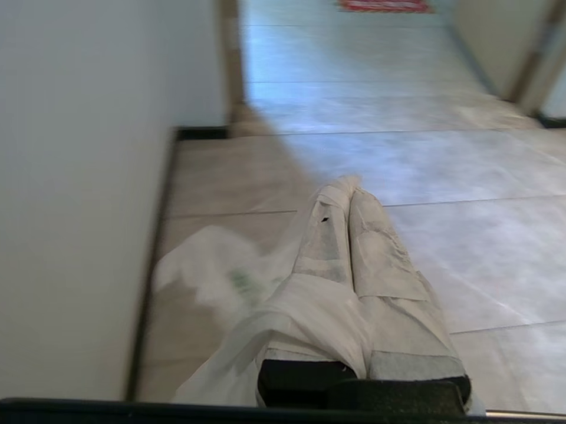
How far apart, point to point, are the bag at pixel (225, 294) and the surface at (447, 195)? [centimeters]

72.2 centimeters

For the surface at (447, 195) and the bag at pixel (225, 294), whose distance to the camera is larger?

the surface at (447, 195)

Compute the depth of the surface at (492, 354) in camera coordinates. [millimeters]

792 millimeters

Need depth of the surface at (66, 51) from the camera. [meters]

0.576 meters

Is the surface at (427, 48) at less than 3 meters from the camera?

yes

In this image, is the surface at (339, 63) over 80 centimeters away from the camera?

yes

